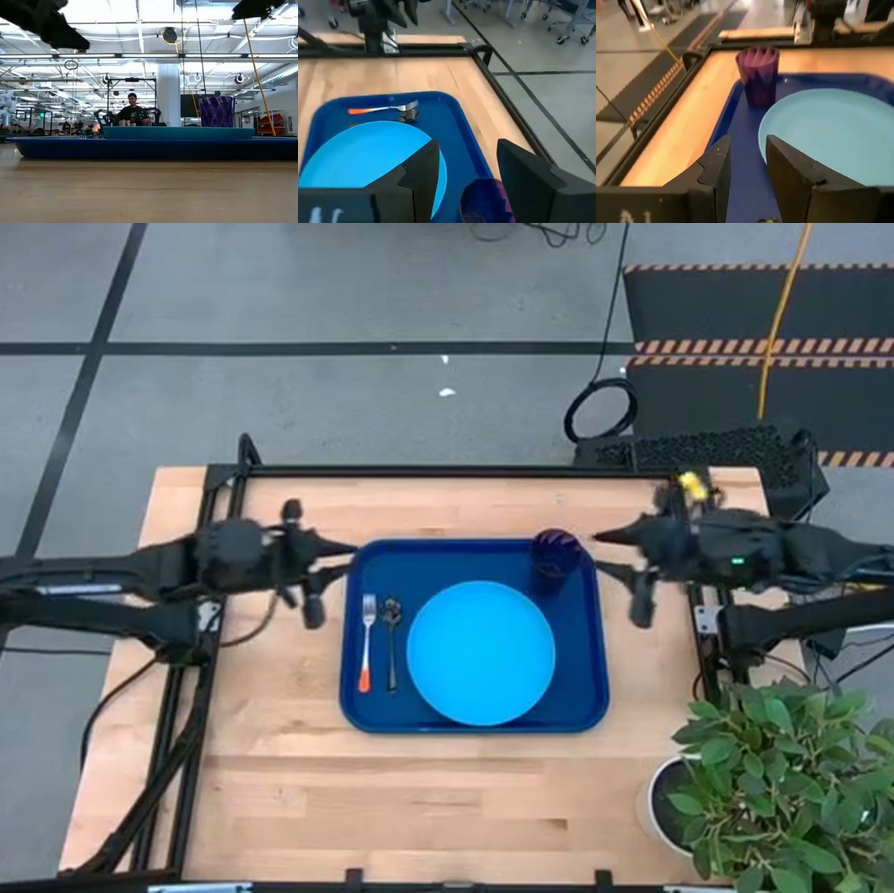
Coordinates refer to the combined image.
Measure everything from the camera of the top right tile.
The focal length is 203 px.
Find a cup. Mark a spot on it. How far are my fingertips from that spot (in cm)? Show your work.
Where the fingertips would meet: at (749, 148), depth ≈ 11.0 cm
Cup: at (758, 77), depth ≈ 39.6 cm
Ahead = object depth − fingertip depth = 39.6 − 11.0 = 28.6 cm
Right of the fingertips ≈ 4.5 cm
Down from the fingertips ≈ -8.9 cm
Total distance = √(ahead² + right² + down²) = √(28.6² + 4.5² + (-8.9)²) = 30.3 cm
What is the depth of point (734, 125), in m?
0.428
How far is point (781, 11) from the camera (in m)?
3.205
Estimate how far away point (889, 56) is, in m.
0.521
